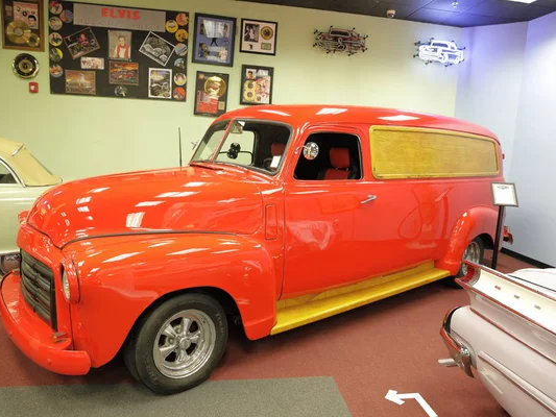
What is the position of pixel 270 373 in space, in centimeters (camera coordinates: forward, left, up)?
(260, 5, -107)

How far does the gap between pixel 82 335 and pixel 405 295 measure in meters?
3.05

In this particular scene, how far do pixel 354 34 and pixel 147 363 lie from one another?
17.1 feet

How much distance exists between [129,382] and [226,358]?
627 millimetres

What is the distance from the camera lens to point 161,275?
2.11 m

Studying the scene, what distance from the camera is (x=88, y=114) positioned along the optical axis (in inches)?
208

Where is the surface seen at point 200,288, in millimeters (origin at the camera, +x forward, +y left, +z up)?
(2369, 452, -469)

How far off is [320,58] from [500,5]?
235 centimetres

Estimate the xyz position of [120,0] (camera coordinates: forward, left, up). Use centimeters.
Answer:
(513, 199, 264)

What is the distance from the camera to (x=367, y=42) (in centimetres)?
592

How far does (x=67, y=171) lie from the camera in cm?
540

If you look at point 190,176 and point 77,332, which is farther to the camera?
point 190,176

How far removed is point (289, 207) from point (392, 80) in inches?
169

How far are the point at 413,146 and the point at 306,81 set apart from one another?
9.11 ft

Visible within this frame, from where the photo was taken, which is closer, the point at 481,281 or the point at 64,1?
the point at 481,281

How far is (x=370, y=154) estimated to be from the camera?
317 cm

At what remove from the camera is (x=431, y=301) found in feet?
12.8

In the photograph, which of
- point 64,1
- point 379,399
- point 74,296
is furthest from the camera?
point 64,1

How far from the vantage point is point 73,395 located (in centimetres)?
231

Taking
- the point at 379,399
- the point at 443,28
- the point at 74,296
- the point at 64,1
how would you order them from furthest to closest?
the point at 443,28, the point at 64,1, the point at 379,399, the point at 74,296

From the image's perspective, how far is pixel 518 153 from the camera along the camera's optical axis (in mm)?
5436

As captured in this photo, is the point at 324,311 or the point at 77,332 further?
the point at 324,311

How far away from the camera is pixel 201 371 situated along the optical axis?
244 cm
